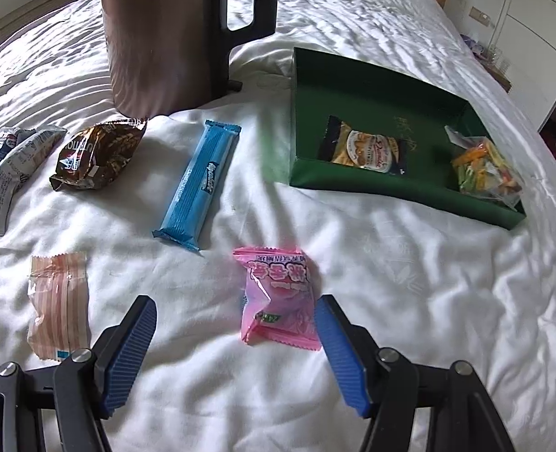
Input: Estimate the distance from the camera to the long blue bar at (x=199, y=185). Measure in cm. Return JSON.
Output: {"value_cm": 21.2}
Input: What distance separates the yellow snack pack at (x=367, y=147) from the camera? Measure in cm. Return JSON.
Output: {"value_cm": 24.8}
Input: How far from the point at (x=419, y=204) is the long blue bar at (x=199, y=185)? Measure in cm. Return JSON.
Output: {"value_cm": 19.3}
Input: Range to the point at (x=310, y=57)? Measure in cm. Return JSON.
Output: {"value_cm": 32.9}
